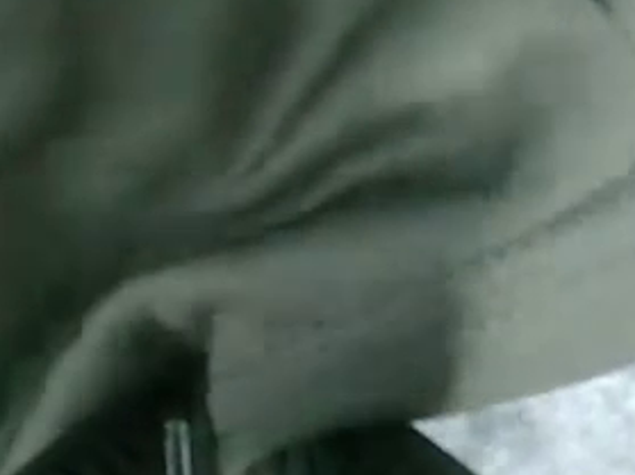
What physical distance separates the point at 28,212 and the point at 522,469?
0.077m

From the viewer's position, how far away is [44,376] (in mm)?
126

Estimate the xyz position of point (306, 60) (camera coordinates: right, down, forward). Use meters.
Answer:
(-0.001, -0.018, 0.103)

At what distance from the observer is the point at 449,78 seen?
0.337 feet

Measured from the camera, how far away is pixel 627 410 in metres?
0.141

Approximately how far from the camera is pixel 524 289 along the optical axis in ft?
0.379

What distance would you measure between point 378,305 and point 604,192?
0.090 feet

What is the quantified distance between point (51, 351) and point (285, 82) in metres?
0.046

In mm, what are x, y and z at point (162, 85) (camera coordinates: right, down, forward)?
(-16, -16, 105)

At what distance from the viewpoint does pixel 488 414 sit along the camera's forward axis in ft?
0.457

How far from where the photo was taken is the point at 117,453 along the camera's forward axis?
0.112 m

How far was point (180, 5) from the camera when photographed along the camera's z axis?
0.331 ft

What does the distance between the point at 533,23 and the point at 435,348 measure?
0.130 feet

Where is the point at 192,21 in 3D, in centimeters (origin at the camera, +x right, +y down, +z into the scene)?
(-1.2, -2.2, 10.2)

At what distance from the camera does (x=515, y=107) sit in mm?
105

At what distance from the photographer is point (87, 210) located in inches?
4.45

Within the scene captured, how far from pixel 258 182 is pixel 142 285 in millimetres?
19
